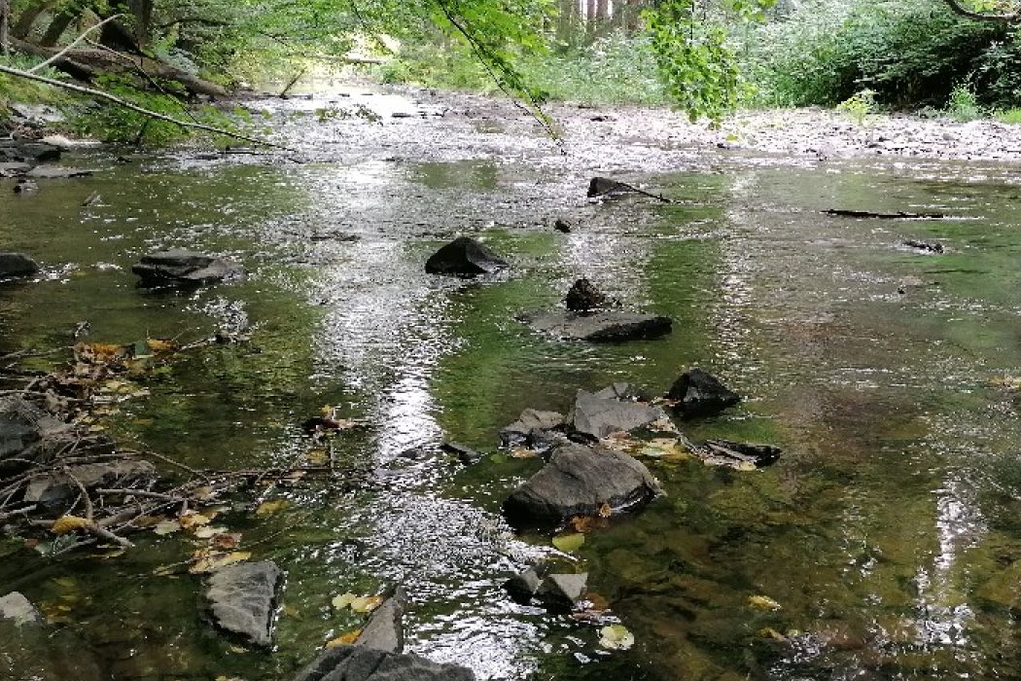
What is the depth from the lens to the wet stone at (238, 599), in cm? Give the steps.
Opposite edges: (248, 561), (248, 645)
Actual span parallel to the image plane ~ 22.8 cm
Apparent span = 645 - 561 = 84 px
Focal length ~ 930 px
Distance = focal length * actual span / apparent span = 930 * 22.8 / 84 = 252.4 cm
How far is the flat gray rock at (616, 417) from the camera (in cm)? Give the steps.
Opposite edges: (569, 428), (664, 413)
Actual span parallel to the image plane ~ 39.5 cm
Apparent span = sqrt((664 - 569)**2 + (428 - 413)**2) = 96 px
Distance = focal length * actual span / apparent span = 930 * 39.5 / 96 = 382.7 cm
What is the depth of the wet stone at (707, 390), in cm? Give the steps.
Opposite edges: (683, 371), (730, 407)
Actual span parallel to the image plane ~ 25.9 cm
Apparent span = sqrt((730 - 683)**2 + (407 - 371)**2) = 59 px
Distance = focal length * actual span / apparent span = 930 * 25.9 / 59 = 408.3 cm
